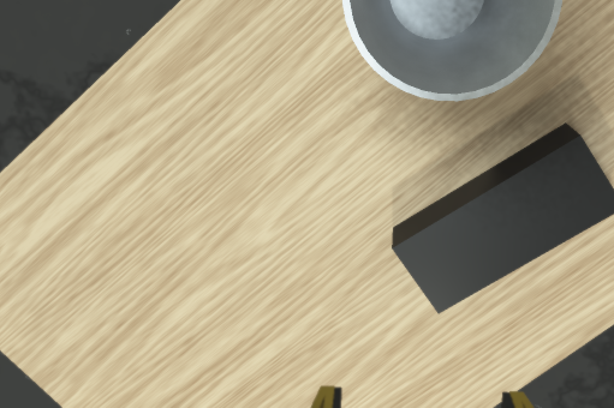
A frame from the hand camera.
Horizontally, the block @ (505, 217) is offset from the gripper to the right.
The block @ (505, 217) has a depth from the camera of 13.1 in.
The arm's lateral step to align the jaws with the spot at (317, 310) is 1.9 in left.
